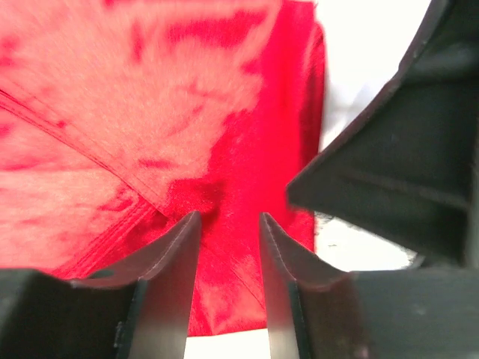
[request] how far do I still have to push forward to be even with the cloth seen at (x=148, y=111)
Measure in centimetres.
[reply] 6.6 centimetres from the fingertips.
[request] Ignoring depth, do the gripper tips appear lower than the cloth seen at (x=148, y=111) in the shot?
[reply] Yes.
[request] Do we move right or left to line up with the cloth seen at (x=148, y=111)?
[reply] From what I can see, left.
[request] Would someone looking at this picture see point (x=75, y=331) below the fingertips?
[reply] Yes.
